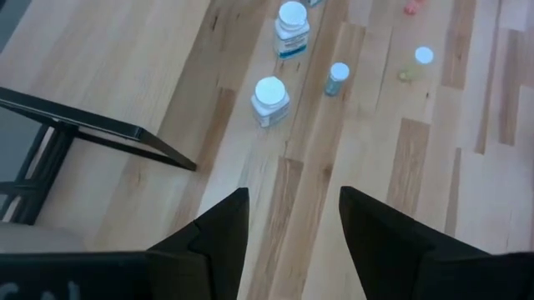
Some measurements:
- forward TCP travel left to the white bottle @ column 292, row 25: 320 mm
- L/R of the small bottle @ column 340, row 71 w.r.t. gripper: right
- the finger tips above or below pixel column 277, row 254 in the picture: above
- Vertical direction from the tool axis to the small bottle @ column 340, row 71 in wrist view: up
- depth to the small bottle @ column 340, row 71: 382 mm
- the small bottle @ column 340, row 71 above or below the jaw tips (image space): above
